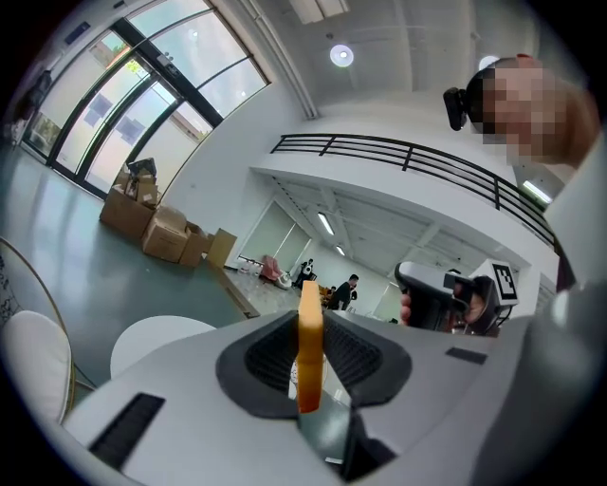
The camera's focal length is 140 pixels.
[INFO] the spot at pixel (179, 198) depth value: 225.4 cm
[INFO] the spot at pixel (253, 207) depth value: 376.2 cm
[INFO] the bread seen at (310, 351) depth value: 11.8 cm
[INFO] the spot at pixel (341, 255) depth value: 701.0 cm
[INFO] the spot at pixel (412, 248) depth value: 268.7 cm
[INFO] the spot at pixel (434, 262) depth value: 261.7 cm
